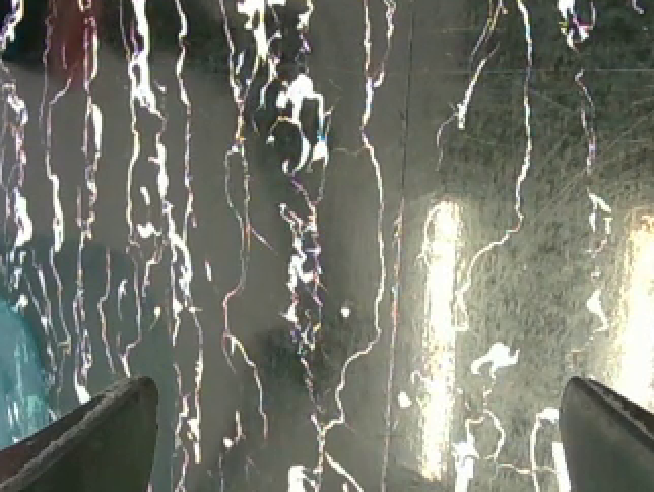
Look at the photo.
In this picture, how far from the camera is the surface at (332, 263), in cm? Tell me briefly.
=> Somewhere near 36.7 cm.
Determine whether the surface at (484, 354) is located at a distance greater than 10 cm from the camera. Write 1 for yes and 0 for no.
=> 1
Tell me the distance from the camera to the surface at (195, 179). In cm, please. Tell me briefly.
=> About 43.4 cm from the camera.
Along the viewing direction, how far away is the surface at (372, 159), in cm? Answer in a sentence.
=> That's 34.3 cm.
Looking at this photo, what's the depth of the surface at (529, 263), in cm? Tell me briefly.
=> 29.3 cm from the camera.
